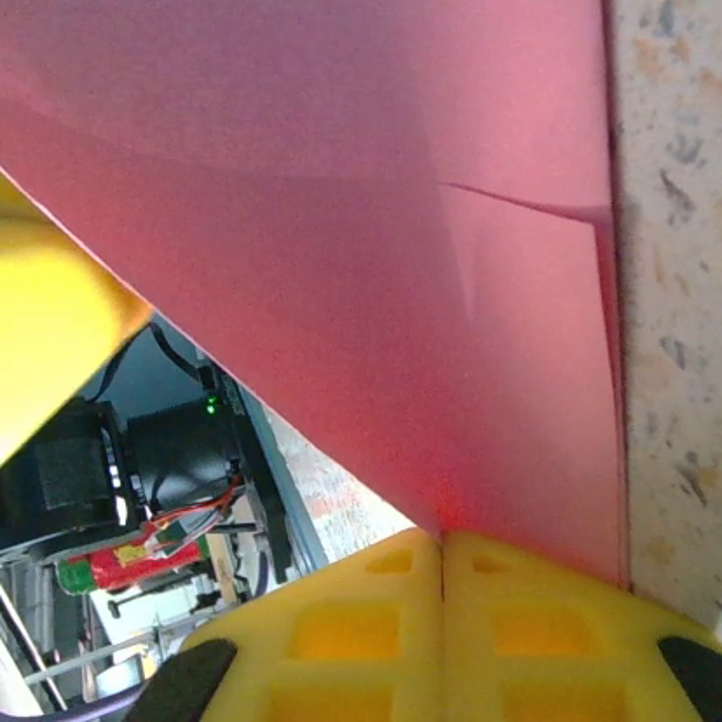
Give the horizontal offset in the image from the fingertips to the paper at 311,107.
1.5 cm left
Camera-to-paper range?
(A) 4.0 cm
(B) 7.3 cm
B
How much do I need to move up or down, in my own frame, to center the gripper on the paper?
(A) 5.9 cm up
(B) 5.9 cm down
A
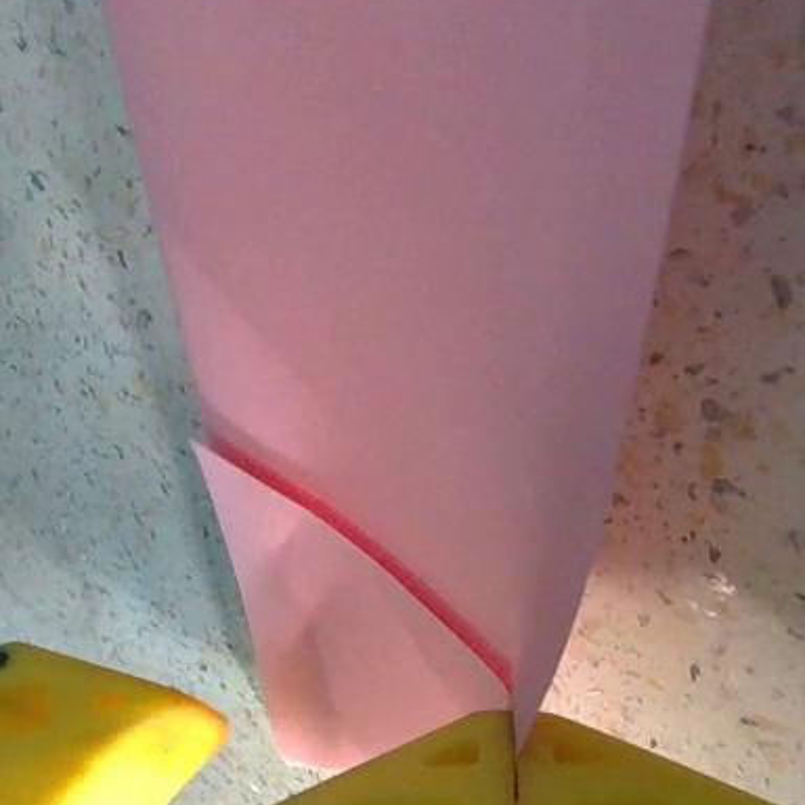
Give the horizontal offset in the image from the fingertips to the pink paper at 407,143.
1.4 cm left
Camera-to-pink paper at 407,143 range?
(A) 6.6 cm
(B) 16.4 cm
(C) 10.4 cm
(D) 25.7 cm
C
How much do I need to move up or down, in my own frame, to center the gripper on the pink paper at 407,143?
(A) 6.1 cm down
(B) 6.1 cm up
B
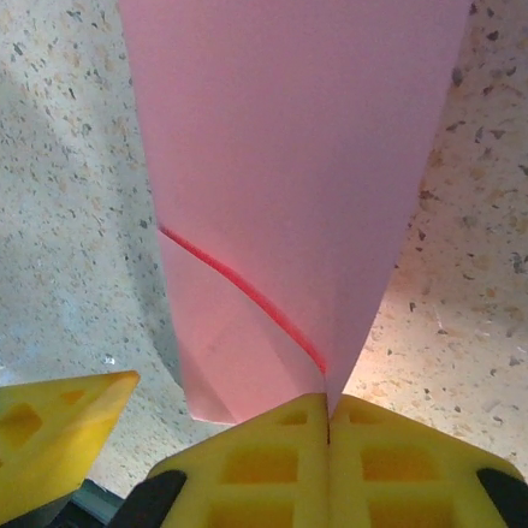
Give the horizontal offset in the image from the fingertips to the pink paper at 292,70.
0.8 cm left
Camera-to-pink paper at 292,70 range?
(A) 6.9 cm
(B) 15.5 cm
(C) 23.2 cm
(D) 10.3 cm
D
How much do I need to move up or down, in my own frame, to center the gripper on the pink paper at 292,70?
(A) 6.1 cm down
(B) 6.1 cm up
B
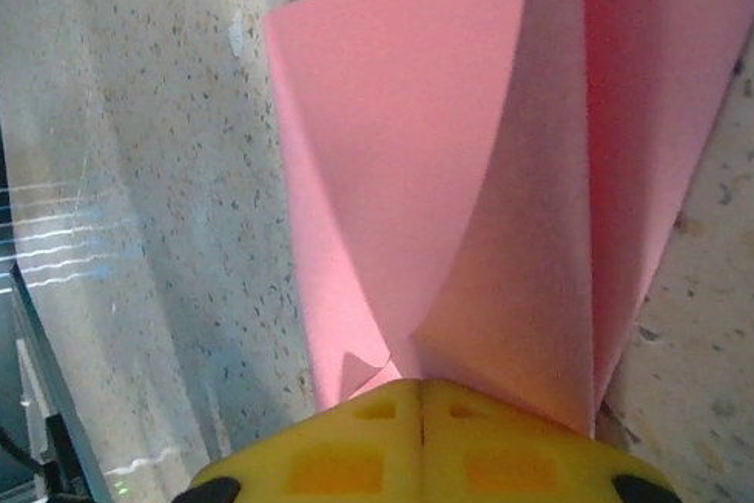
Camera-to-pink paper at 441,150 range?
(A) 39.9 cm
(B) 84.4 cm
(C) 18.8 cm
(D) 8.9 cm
D
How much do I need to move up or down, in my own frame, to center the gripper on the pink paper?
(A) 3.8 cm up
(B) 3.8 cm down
A
